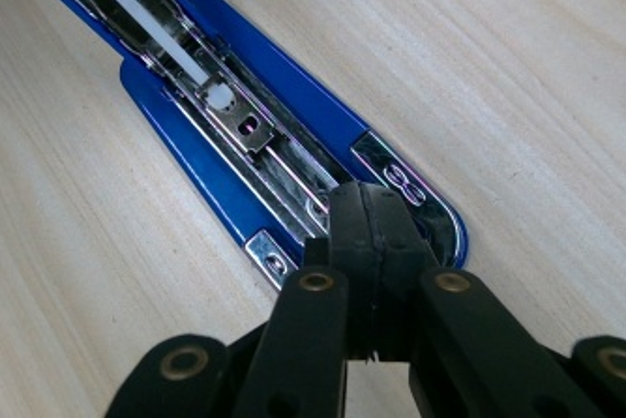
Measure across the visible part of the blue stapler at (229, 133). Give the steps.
True span ≈ 5.2 cm
Edge pixels: (189, 175), (296, 64)
Span in pixels = √((296 - 189)² + (175 - 64)²) = 154 px
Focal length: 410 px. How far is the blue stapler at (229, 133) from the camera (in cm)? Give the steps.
Depth = focal length · true span / span in pixels = 410 · 5.2 / 154 = 13.8 cm
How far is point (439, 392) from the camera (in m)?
0.07
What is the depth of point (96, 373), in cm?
13.9
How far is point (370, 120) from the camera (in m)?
0.14
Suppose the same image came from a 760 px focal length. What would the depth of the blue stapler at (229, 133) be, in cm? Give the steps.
Depth = focal length · true span / span in pixels = 760 · 5.2 / 154 = 25.7 cm
